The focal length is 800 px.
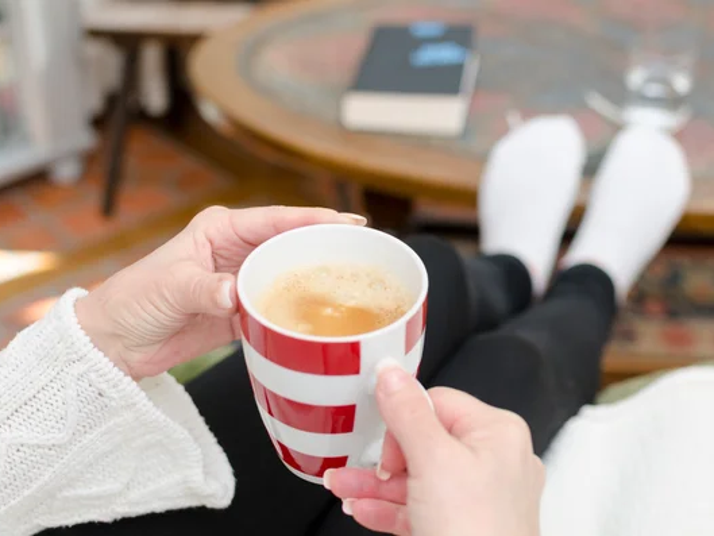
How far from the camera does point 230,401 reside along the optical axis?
75 cm

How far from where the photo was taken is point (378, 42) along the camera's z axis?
1282 millimetres

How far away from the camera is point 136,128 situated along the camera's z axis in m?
2.52

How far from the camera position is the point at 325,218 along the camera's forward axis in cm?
55

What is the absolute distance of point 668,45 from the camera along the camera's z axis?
1.19 meters

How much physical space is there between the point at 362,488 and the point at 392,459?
0.13 feet

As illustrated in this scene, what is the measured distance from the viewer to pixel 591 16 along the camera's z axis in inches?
57.0

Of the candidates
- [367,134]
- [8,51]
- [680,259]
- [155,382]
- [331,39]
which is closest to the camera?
[155,382]

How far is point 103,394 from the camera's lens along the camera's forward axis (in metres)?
0.59

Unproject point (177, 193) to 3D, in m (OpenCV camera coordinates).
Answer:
(-0.49, -0.20, 2.19)

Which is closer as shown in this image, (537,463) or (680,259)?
(537,463)

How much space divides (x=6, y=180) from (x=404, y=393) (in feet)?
6.47

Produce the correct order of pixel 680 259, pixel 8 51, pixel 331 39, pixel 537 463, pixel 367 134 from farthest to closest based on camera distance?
pixel 8 51 > pixel 680 259 > pixel 331 39 > pixel 367 134 > pixel 537 463

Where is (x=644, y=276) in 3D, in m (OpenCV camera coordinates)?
(0.63, 0.02, 1.74)

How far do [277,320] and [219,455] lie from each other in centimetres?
23

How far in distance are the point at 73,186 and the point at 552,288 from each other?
158 centimetres

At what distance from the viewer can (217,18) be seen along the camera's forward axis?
2.08m

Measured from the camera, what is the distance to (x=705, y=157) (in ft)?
3.51

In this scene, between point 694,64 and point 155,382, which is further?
point 694,64

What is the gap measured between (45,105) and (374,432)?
1.94 m

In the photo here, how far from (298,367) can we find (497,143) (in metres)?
0.74

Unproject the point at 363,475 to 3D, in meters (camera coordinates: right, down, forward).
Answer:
(0.00, 0.13, 0.50)

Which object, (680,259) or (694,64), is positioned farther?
(680,259)
